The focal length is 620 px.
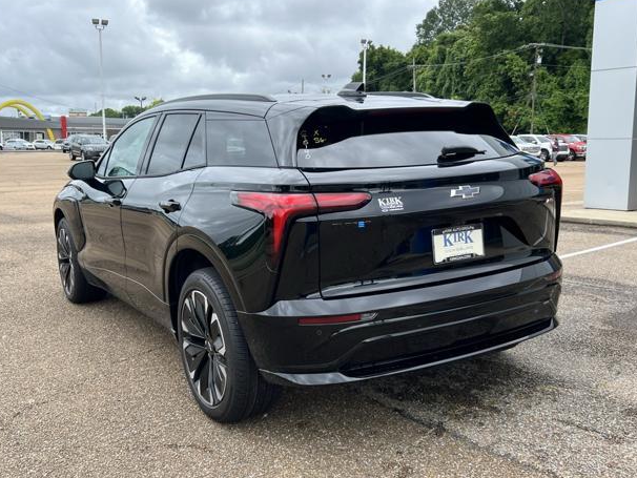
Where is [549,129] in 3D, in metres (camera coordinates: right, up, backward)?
(19.40, 9.19, -52.08)

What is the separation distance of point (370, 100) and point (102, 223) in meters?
2.36

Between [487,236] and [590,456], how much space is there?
112 centimetres

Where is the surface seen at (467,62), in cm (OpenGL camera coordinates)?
(1499, 1780, -6253)

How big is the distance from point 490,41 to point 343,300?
203ft

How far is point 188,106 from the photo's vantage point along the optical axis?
13.0ft

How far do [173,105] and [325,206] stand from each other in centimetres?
191

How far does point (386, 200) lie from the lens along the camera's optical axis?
2.79 m

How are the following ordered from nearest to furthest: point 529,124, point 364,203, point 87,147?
point 364,203 → point 87,147 → point 529,124

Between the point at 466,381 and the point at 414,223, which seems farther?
the point at 466,381

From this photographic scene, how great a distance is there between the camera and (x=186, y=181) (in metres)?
3.53

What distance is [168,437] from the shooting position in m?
3.13

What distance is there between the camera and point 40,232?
10047 millimetres

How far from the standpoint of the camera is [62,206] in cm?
556

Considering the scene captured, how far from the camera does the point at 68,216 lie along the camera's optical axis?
5.42 metres

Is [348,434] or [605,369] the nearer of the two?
[348,434]

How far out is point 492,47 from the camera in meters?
59.3

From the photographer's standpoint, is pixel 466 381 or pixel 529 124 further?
pixel 529 124

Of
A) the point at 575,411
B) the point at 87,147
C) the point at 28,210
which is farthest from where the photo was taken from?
the point at 87,147

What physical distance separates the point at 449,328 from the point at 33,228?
938 cm

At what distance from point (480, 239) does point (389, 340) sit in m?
0.73

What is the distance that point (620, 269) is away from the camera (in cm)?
672

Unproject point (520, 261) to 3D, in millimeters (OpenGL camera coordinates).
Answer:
(1062, -116, -3248)
